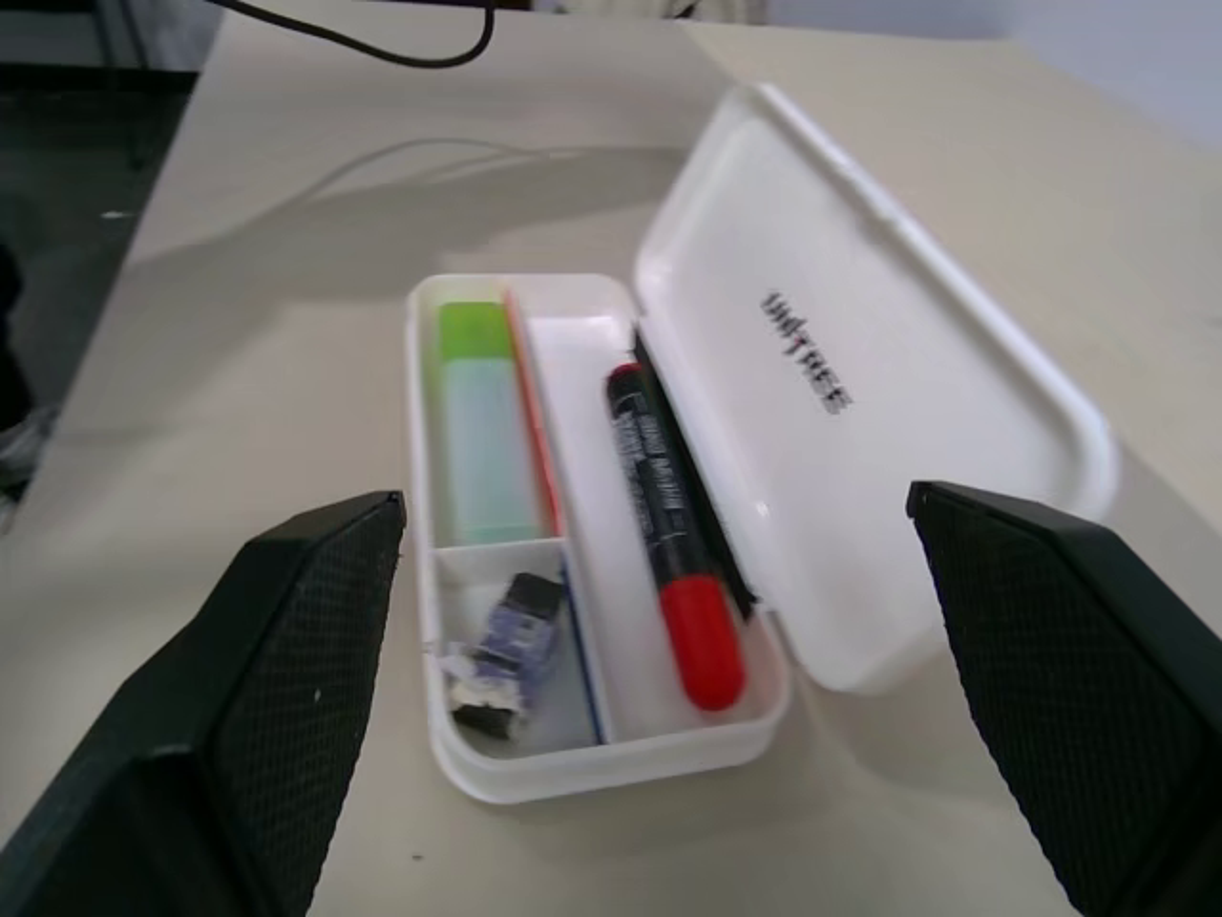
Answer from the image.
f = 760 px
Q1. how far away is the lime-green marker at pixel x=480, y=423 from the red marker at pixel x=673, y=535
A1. About 7.2 centimeters.

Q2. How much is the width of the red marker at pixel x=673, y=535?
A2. About 1.5 centimeters.

